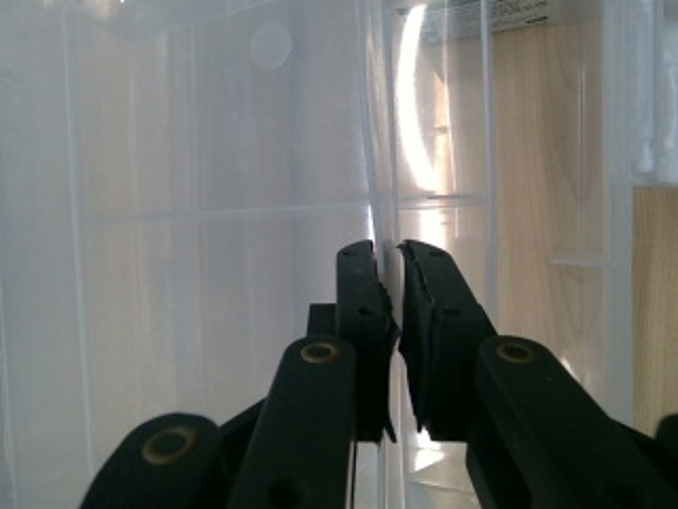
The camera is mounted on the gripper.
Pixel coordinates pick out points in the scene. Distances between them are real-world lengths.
How far is the spot at pixel (666, 242) away from the spot at pixel (662, 454)? Answer: 0.219 meters
For the spot at pixel (666, 242) and the spot at pixel (541, 404), how much farther from the camera is the first? Answer: 0.171 meters
how about the spot at pixel (662, 454), is it farther than 0.04 meters from the camera
True or false? Answer: True
I need the actual distance from the spot at pixel (509, 249) to the spot at pixel (541, 404), not the on-screen one. Answer: 0.219 meters
Estimate the distance that separates the spot at pixel (465, 380) and the spot at pixel (327, 435). Answer: 0.031 meters
